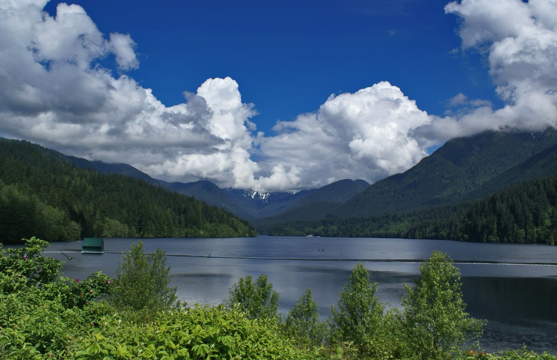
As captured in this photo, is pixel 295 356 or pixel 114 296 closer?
pixel 295 356

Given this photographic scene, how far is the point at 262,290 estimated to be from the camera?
32076 mm

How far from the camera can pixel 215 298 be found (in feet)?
190

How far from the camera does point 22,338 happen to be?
8709 mm

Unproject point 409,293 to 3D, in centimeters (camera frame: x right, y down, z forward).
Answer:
(821, 715, 2550)

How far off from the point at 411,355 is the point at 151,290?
2237 centimetres

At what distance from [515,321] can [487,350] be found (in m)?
15.8

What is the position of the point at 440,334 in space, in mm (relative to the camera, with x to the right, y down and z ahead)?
(9274, 8867, 23348)

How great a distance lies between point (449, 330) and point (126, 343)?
20.8 metres

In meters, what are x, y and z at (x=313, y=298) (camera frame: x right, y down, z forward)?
(5.16, 17.49, 59.87)

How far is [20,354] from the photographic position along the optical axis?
8.28m

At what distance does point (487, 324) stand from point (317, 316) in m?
26.8

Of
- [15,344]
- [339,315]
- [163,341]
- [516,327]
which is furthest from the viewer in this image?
[516,327]

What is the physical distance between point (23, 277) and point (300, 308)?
2158 cm

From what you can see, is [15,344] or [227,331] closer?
[227,331]

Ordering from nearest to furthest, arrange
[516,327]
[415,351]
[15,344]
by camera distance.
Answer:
[15,344]
[415,351]
[516,327]

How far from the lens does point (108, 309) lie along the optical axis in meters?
13.1

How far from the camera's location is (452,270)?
25.0 m

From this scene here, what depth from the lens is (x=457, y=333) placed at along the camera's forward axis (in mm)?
23148

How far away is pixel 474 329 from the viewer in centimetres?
2490

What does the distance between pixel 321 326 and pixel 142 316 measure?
51.2 ft

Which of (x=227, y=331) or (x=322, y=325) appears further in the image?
(x=322, y=325)

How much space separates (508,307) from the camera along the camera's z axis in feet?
187
